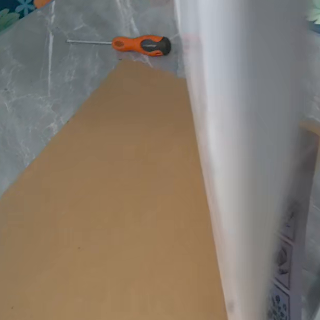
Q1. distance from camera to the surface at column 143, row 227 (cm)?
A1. 38.2

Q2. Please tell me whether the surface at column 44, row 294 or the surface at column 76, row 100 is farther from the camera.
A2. surface at column 76, row 100

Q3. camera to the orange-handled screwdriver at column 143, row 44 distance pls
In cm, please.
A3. 52.5

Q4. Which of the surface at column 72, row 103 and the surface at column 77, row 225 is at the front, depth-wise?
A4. surface at column 77, row 225

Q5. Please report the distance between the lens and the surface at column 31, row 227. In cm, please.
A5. 40.5

